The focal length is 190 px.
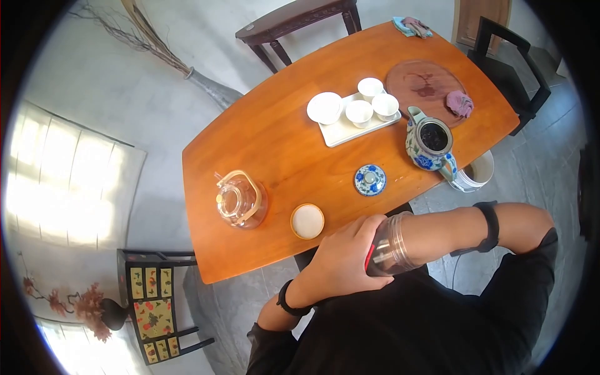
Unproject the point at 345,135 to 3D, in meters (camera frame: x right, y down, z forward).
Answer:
(0.107, -0.137, 0.447)

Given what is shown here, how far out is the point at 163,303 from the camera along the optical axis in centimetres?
98.4

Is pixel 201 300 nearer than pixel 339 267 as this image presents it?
No

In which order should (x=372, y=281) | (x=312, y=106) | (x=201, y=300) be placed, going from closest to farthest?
(x=372, y=281), (x=312, y=106), (x=201, y=300)

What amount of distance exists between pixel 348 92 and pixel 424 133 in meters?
0.24

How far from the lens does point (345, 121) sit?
0.45m

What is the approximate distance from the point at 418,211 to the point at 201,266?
1.13m

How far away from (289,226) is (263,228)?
0.271 ft

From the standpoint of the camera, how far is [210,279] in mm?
551

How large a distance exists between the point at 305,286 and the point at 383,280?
0.357 ft

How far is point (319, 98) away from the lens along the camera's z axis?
436 mm

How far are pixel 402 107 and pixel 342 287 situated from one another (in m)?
0.43

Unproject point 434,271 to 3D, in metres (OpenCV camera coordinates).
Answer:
(0.807, 0.481, 0.888)

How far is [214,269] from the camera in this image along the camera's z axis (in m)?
0.55

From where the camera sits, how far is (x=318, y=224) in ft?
1.45

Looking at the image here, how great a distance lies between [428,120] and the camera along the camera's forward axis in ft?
1.01

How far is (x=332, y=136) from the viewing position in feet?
1.50

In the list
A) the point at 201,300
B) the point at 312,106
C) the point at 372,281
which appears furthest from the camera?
the point at 201,300

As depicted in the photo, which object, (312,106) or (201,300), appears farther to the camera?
(201,300)

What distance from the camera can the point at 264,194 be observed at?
48.0cm

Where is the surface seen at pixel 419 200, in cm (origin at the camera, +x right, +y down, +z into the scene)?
(70.3, 4.8, 99.0)

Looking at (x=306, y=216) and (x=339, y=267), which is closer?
(x=339, y=267)

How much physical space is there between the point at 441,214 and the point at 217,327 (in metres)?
2.08
